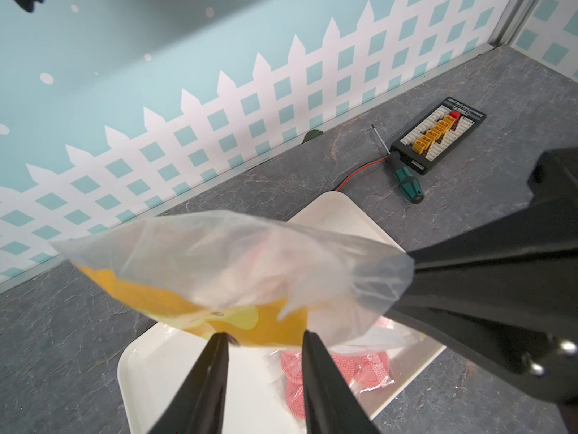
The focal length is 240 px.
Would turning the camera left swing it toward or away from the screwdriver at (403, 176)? away from
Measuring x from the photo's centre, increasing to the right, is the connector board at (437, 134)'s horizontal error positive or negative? positive
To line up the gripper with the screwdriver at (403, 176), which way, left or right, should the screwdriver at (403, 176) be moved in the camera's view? left
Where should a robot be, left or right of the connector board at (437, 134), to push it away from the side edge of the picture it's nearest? right
